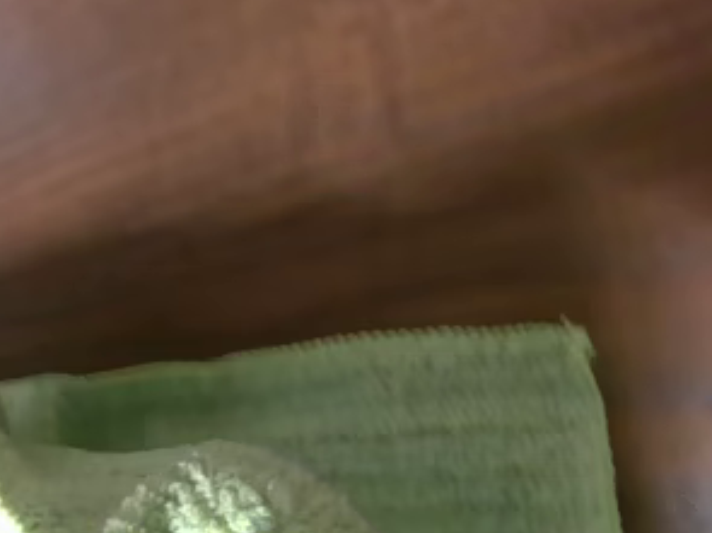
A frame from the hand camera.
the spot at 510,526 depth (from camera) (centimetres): 15.4
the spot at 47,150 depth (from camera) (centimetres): 22.2
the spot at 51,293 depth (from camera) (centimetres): 22.6
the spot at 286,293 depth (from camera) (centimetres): 18.5
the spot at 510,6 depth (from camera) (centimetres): 15.4
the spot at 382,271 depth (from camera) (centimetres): 17.2
